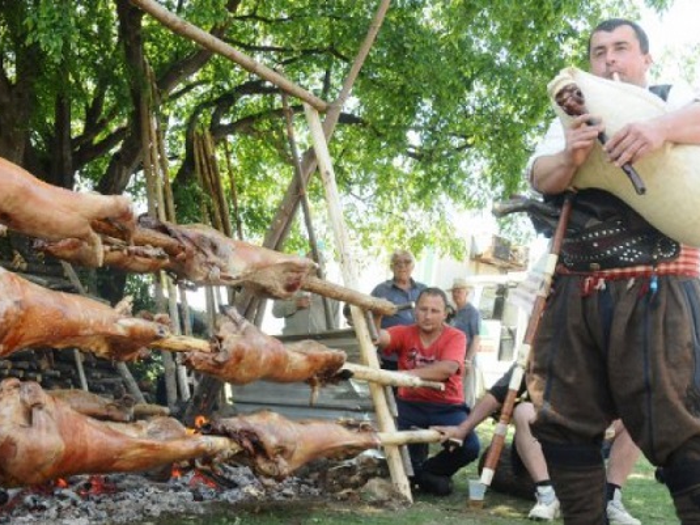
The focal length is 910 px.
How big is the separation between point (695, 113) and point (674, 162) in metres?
0.17

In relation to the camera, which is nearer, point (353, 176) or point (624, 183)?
point (624, 183)

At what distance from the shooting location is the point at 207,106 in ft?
42.4

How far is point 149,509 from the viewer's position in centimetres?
494

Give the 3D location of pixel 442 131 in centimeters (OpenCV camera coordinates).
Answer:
(121, -171, 1191)

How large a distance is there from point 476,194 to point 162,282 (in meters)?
7.18

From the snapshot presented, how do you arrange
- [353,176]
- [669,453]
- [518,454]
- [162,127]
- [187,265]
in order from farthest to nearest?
[353,176]
[162,127]
[518,454]
[187,265]
[669,453]

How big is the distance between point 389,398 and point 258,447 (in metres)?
1.76

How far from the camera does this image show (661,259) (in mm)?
3109

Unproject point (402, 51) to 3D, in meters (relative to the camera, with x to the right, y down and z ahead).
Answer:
(0.60, -2.43, 10.51)

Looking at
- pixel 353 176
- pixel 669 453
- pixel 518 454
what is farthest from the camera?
pixel 353 176

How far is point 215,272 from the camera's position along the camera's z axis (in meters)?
3.87

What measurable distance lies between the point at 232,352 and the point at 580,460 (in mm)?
1492

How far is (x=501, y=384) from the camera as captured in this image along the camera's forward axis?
20.2 feet

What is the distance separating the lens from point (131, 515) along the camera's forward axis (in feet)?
15.7

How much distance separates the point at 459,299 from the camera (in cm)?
999

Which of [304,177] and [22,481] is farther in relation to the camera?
[304,177]

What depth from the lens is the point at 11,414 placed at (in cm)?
301

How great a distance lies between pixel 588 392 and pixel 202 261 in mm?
1662

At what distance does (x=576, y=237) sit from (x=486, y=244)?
22268mm

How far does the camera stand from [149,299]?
1245cm

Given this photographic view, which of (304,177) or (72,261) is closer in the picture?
(72,261)

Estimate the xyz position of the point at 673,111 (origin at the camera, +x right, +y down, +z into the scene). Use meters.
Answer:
(1.05, -0.49, 2.96)
